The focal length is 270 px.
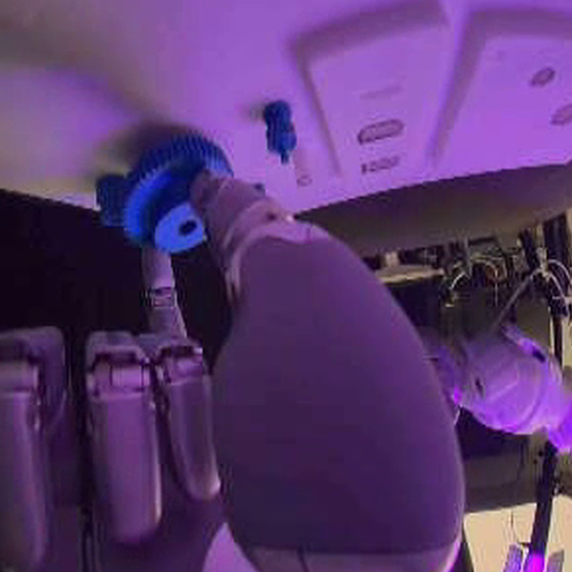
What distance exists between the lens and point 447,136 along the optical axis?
5.37 inches

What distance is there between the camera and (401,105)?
10.9cm

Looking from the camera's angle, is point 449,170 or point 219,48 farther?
point 449,170

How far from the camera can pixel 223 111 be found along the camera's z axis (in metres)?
0.108

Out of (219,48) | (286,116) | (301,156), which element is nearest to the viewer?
(219,48)

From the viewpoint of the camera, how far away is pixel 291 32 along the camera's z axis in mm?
76

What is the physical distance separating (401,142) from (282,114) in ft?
0.250

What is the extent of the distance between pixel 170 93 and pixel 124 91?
18 mm

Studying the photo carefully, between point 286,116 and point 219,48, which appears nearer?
point 219,48

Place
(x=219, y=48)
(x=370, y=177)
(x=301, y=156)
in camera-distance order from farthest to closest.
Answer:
(x=370, y=177) > (x=301, y=156) > (x=219, y=48)

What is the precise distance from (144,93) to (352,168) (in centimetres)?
12.8

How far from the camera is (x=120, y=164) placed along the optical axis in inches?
4.74

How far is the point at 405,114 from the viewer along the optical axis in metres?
0.116

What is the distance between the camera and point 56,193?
0.119m

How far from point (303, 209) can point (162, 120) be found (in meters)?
0.171

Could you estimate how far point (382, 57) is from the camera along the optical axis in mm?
82

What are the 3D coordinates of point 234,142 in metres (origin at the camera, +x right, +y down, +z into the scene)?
(-0.025, -0.062, 0.134)

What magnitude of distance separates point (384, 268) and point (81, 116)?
1645 mm

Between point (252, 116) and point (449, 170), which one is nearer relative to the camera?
point (252, 116)

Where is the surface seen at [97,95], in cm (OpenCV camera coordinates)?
(-6.7, -6.0, 7.3)

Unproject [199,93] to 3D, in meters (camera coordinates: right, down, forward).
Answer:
(-0.032, -0.063, 0.093)

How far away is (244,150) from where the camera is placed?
0.143 meters

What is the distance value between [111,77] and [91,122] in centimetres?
2.6
